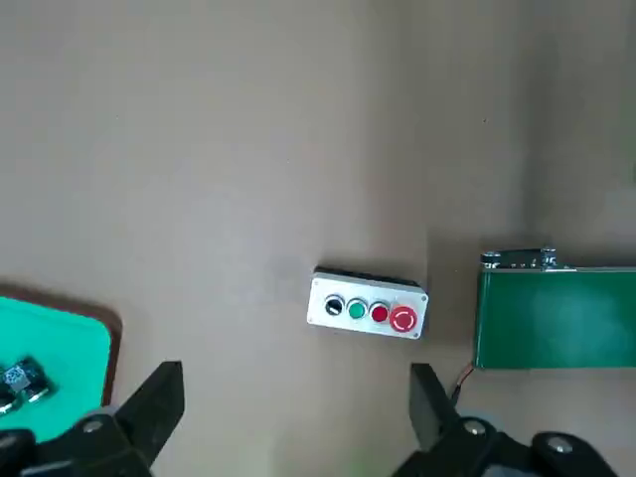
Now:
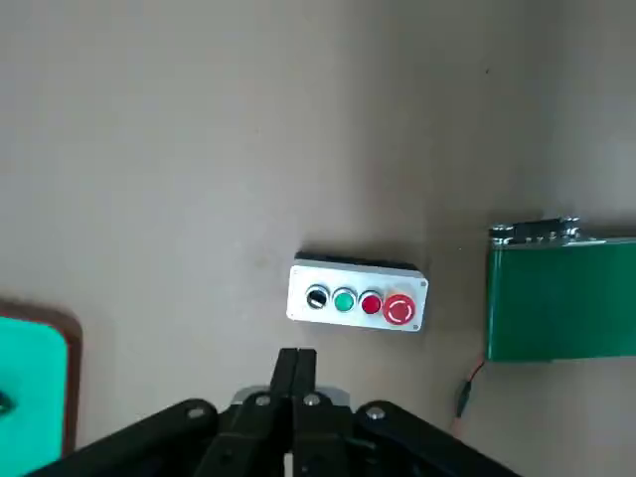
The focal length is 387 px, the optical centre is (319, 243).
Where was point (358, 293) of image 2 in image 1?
[368, 304]
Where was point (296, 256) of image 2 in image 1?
[315, 270]
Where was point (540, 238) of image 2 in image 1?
[522, 265]
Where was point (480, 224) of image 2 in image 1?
[473, 249]
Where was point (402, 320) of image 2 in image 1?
[406, 328]
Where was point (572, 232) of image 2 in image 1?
[550, 260]
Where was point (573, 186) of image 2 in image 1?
[553, 221]
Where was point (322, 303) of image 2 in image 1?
[338, 311]
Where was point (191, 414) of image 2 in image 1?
on the gripper
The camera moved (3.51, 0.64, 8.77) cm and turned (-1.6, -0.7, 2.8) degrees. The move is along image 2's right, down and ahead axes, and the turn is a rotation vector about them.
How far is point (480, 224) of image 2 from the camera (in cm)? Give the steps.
In image 1: (473, 249)
Lens distortion: small
Without the rotation = (473, 249) rotated by (1.6, 0.7, -2.8) degrees = (478, 231)
Parallax in y = 231 - 224 = 7 px, too small to triangulate
Estimated depth ≈ 52.3 cm
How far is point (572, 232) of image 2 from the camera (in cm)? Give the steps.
In image 1: (550, 260)
Lens distortion: small
Without the rotation = (550, 260) rotated by (1.6, 0.7, -2.8) degrees = (557, 238)
Parallax in x = 557 - 572 = -15 px
Pixels from centre = 557 - 319 = 238 px
Depth = (focal length · move right - pixels from centre · move ahead) / parallax = (387 · 3.51 - 238 · 8.77) / (-15) = (1358.37 - 2087.26) / (-15) = -728.89 / (-15) = 48.6 cm
